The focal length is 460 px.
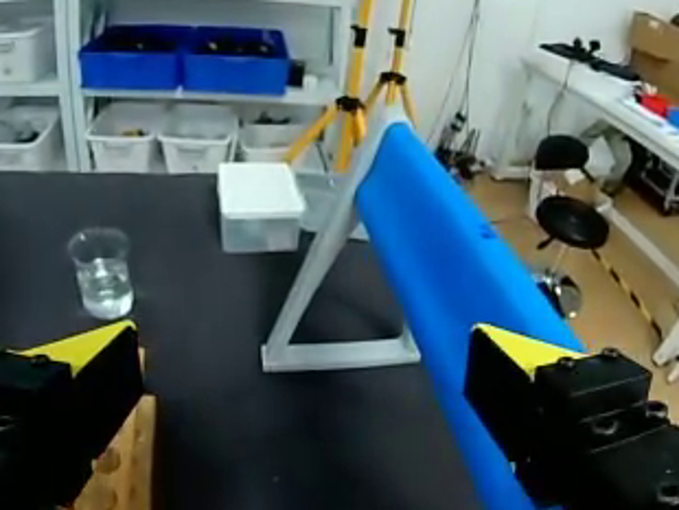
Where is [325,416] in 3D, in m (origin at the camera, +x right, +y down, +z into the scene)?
(-0.011, 0.155, 0.420)

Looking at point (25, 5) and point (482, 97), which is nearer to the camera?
point (25, 5)

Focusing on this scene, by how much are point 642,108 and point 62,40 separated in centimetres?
244.2

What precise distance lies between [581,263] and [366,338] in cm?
192.0

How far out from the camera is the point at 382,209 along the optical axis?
29.8 centimetres

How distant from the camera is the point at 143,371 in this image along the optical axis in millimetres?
413

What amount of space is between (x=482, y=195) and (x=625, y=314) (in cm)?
105.9

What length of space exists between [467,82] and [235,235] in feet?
7.566

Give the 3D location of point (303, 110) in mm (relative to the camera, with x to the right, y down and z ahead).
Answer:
(-179, -722, 2232)

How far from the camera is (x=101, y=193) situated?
2.116 feet

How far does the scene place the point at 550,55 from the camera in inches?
77.76

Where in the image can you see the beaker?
[99,270]

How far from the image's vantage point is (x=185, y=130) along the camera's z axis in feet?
6.591

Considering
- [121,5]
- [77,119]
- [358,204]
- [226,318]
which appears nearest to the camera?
[358,204]

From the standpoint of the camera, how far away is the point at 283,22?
2069 millimetres

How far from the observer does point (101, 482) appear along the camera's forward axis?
0.812 ft

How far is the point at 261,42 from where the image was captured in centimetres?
196.4

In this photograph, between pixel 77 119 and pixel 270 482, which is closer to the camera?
pixel 270 482
